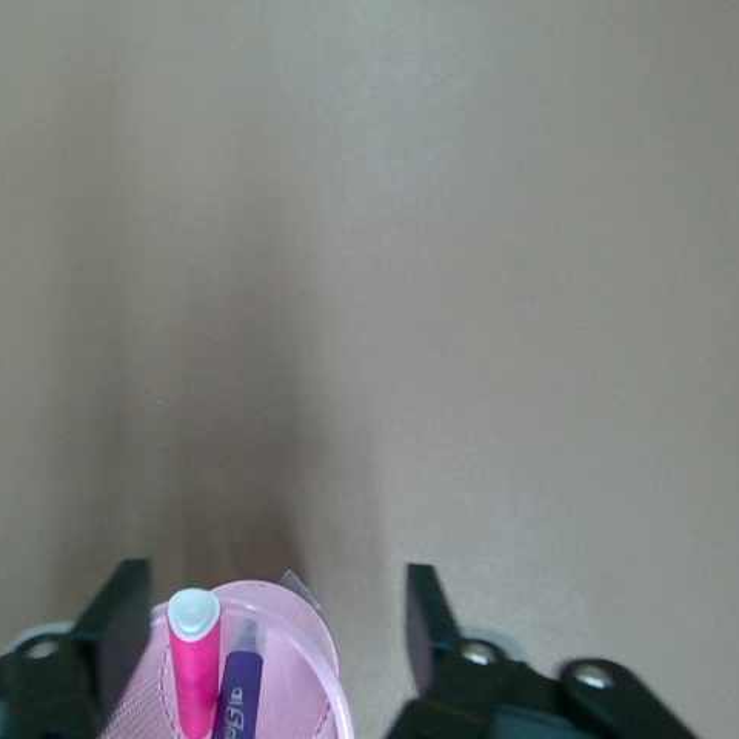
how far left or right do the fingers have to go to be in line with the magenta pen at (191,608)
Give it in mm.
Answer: left: 26
